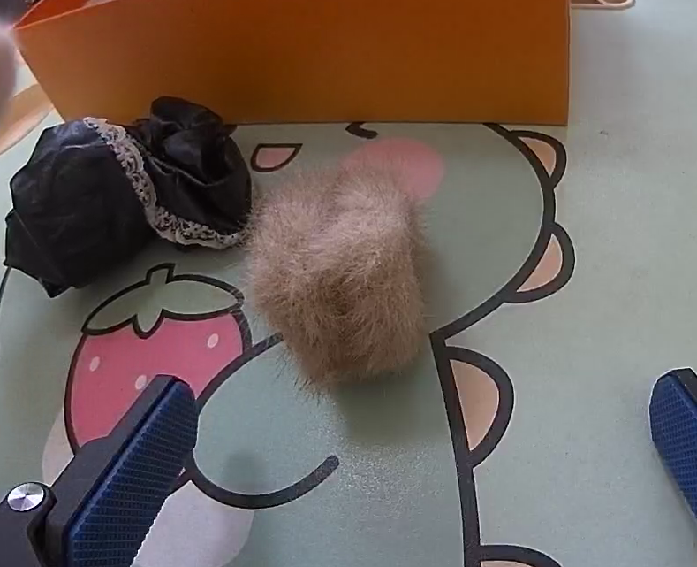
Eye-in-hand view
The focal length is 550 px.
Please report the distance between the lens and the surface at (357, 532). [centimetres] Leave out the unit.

11.3

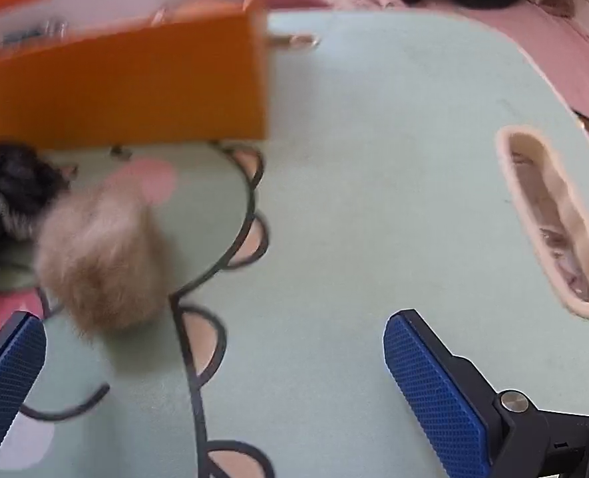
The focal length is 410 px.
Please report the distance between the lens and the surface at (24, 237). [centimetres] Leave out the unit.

15.6

